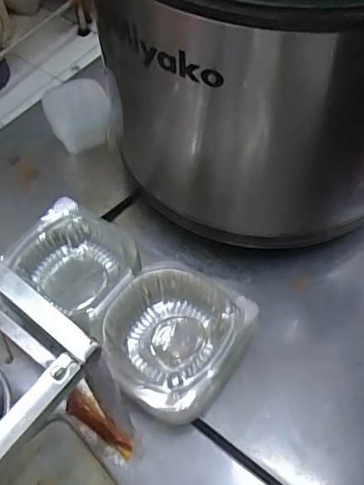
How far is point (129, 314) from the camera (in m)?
0.49
